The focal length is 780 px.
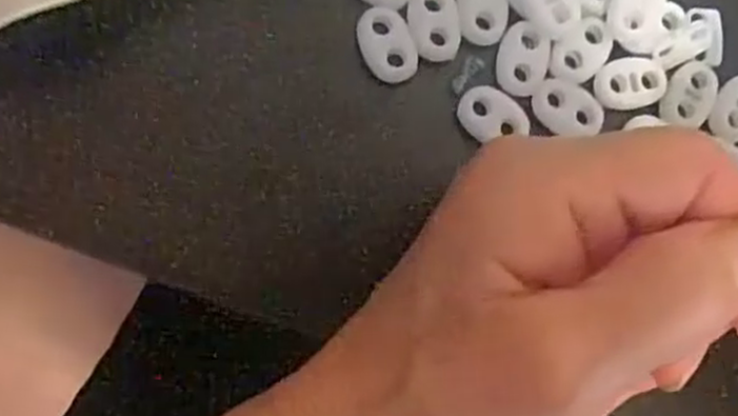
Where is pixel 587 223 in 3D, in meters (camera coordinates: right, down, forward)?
(0.044, 0.003, 0.158)

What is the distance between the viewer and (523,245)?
15.5 centimetres

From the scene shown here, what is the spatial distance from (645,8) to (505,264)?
4.71 inches

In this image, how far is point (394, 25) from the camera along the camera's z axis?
0.753 ft

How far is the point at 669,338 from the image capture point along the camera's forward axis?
148mm

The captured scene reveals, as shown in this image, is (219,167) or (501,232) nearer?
(501,232)

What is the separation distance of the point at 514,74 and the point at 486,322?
0.104m

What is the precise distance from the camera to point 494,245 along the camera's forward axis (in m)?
0.157

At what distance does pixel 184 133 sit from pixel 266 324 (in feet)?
0.201

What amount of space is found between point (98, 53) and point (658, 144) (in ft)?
0.479

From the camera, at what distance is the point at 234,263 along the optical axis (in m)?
0.233

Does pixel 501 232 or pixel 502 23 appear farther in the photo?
pixel 502 23

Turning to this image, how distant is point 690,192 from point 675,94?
0.281ft

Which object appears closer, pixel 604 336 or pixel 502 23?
pixel 604 336

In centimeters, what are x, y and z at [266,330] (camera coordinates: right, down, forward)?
(-3.1, 3.7, 23.5)

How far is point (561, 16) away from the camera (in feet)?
0.754

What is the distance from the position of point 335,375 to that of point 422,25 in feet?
0.356

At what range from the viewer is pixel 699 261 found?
14.8cm

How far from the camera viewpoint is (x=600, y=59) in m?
0.237

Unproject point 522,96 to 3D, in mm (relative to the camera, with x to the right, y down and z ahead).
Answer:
(46, -33, 233)

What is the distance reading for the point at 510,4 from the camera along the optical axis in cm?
23.6
